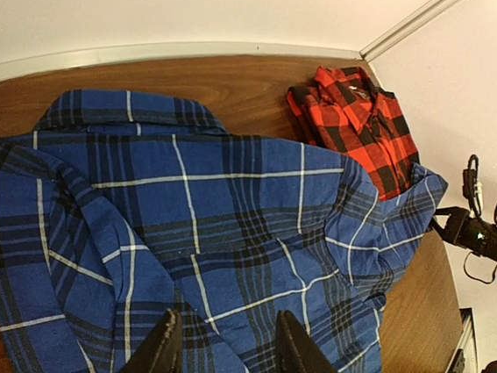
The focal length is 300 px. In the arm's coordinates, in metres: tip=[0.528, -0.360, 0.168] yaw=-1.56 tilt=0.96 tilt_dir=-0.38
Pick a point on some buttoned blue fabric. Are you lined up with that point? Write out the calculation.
Buttoned blue fabric: at (125, 211)
Spot straight below the gripper: (142, 306)
Error right in the image ≈ -0.020 m
Error up in the image ≈ 0.072 m
Image right, in the arm's axes = (cos(yaw), sin(yaw)) = (cos(-1.56), sin(-1.56)) = (0.011, -1.000)
Image up, in the arm's axes = (-sin(yaw), cos(yaw)) = (1.000, 0.011)
Move = error right × image right + error up × image up = -0.020 × (0.011, -1.000) + 0.072 × (1.000, 0.011) = (0.072, 0.021) m
New position = tip + move = (0.528, -0.360) + (0.072, 0.021) = (0.600, -0.339) m
Length of the move = √(0.072² + 0.021²) = 0.075 m
Lined up (within 0.02 m)? 0.075 ≥ 0.02, so no
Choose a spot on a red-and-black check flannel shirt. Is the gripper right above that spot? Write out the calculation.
Red-and-black check flannel shirt: at (347, 116)
Spot straight below the gripper: (142, 306)
Error right in the image ≈ 0.250 m
Error up in the image ≈ 0.243 m
Image right, in the arm's axes = (cos(yaw), sin(yaw)) = (cos(-1.56), sin(-1.56)) = (0.011, -1.000)
Image up, in the arm's axes = (-sin(yaw), cos(yaw)) = (1.000, 0.011)
Move = error right × image right + error up × image up = 0.250 × (0.011, -1.000) + 0.243 × (1.000, 0.011) = (0.246, -0.247) m
New position = tip + move = (0.528, -0.360) + (0.246, -0.247) = (0.774, -0.607) m
Length of the move = √(0.246² + (-0.247)²) = 0.349 m
Lined up (within 0.02 m)? 0.349 ≥ 0.02, so no
